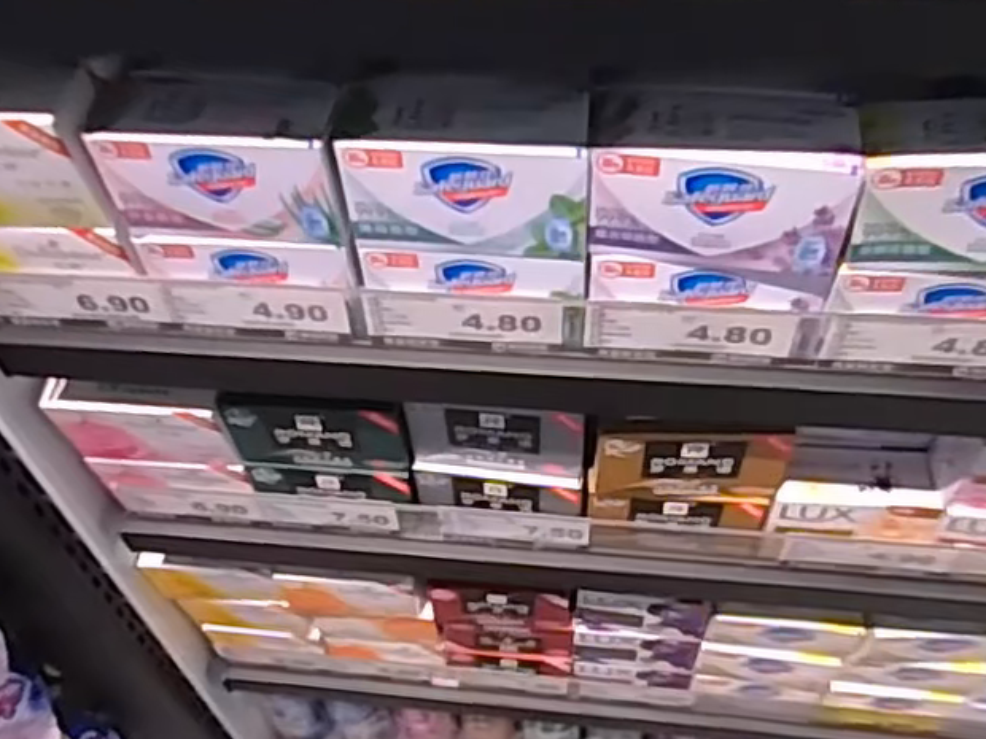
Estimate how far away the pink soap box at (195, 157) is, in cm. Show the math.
Edge pixels: (85, 144), (329, 160)
Real size ≈ 10.5 cm
Apparent size = sqrt((329 - 85)^2 + (160 - 144)^2) = 245 px
Focal length ≈ 930 px
Distance = focal length * real size / apparent size = 930 * 10.5 / 245 = 39.9 cm
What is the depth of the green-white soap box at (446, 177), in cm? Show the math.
Edge pixels: (337, 167), (587, 167)
Real size ≈ 10.4 cm
Apparent size = 587 - 337 = 250 px
Distance = focal length * real size / apparent size = 930 * 10.4 / 250 = 38.7 cm
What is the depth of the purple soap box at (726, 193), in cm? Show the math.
Edge pixels: (592, 181), (863, 181)
Real size ≈ 10.8 cm
Apparent size = 863 - 592 = 271 px
Distance = focal length * real size / apparent size = 930 * 10.8 / 271 = 37.1 cm
